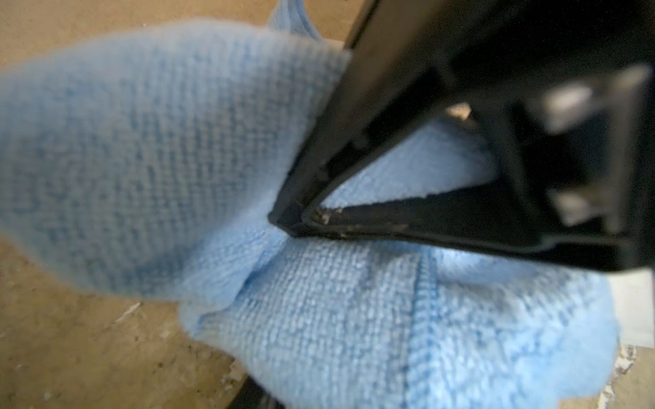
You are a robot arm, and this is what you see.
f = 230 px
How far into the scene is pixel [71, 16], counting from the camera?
Roughly 4.8 in from the viewpoint.

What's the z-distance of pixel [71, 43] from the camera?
It's roughly 4.6 in from the lens.

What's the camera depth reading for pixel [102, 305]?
It's roughly 3.7 in from the lens.

